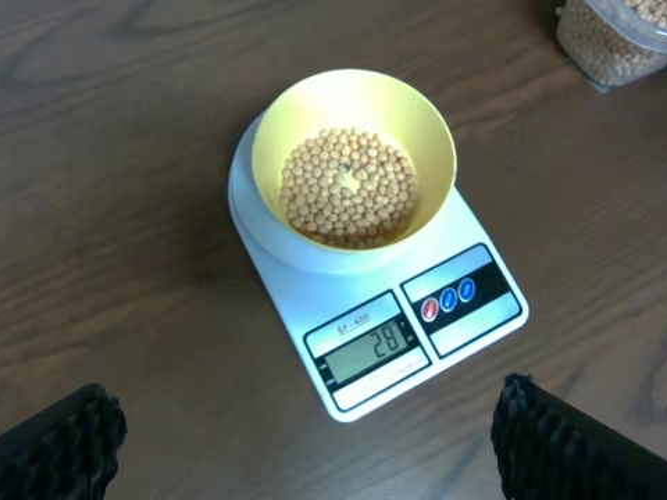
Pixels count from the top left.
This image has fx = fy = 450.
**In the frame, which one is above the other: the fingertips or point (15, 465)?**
the fingertips

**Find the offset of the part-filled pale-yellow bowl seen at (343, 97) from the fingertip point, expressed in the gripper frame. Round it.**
right 2 cm, up 3 cm and forward 24 cm

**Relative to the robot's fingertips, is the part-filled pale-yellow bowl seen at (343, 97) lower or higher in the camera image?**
higher

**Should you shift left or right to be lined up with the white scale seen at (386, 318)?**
right

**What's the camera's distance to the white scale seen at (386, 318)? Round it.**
30 cm

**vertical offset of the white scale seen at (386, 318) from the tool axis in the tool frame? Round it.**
down 10 cm

